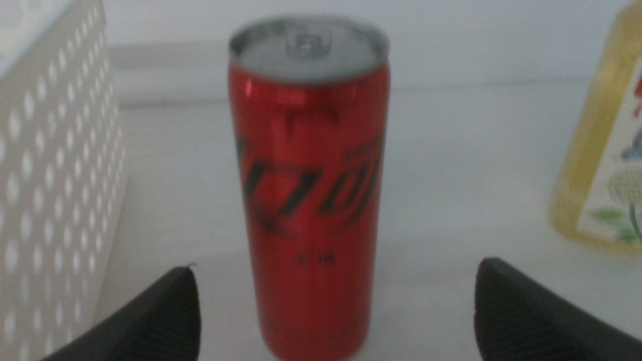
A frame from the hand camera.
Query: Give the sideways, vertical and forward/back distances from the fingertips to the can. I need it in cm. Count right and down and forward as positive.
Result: [-0.9, -1.7, 3.7]
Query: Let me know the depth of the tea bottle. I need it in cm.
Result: 24.9
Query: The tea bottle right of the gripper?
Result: yes
